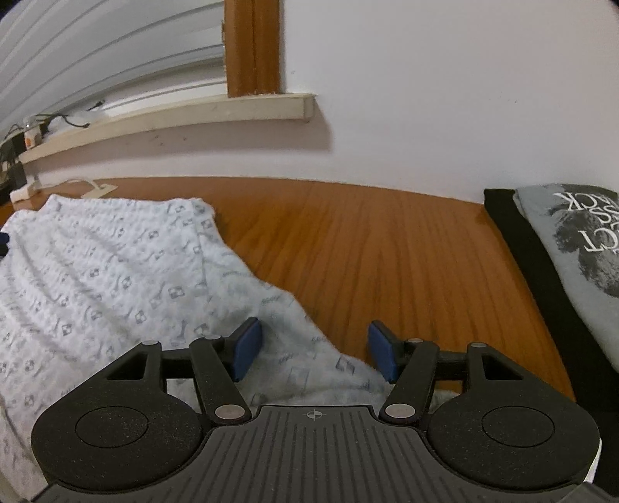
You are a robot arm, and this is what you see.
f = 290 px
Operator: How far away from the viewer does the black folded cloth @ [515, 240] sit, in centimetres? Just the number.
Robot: 24.2
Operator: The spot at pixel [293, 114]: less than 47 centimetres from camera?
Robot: Yep
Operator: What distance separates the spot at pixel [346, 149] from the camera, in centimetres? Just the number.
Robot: 33.2
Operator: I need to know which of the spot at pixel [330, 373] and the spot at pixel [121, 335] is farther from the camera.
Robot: spot at pixel [121, 335]
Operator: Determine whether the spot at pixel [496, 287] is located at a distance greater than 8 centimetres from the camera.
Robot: Yep
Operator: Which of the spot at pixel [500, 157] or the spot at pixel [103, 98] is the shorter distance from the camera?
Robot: spot at pixel [500, 157]
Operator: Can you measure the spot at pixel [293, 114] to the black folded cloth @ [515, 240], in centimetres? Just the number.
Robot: 26.8
